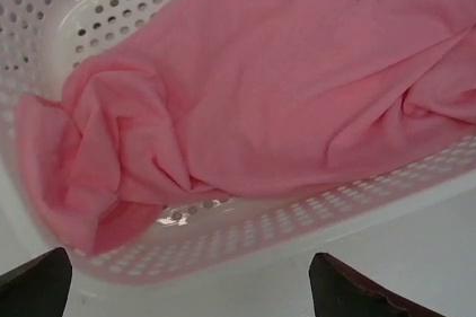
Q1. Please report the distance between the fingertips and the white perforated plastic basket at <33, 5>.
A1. approx. 0.241 meters

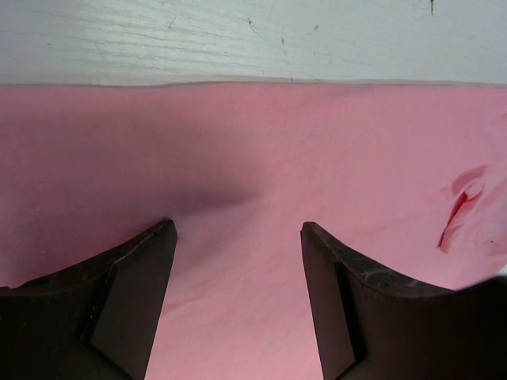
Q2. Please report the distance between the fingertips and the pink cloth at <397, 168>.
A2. approx. 0.146 meters

